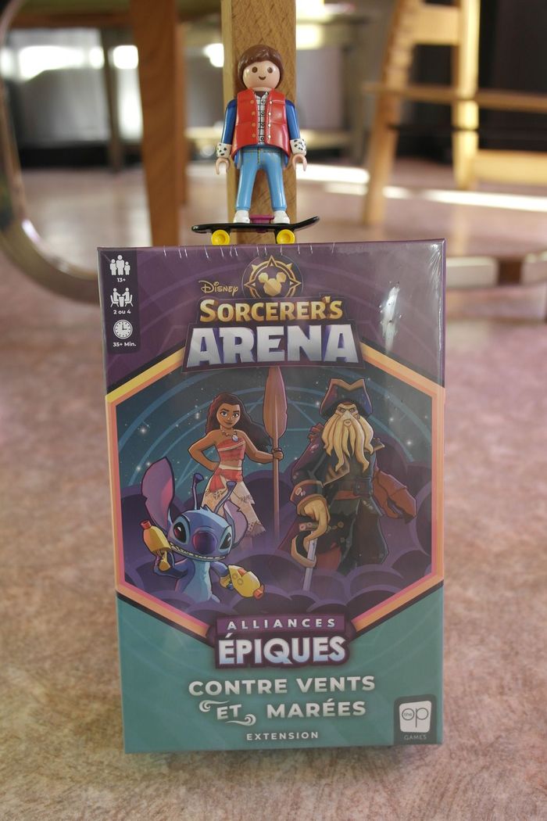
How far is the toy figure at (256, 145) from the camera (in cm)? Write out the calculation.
Endpoints: (250, 47), (249, 223)
Real span: about 7.5 cm
Span in the image = sqrt((250 - 249)^2 + (223 - 47)^2) = 176 px
Focal length: about 750 px
Distance from the camera = focal length * real span / span in the image = 750 * 7.5 / 176 = 32.0 cm
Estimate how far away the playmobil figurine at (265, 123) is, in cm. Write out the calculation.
Endpoints: (253, 46), (249, 223)
Real span: about 7.5 cm
Span in the image = sqrt((253 - 249)^2 + (223 - 46)^2) = 177 px
Distance from the camera = focal length * real span / span in the image = 750 * 7.5 / 177 = 31.8 cm
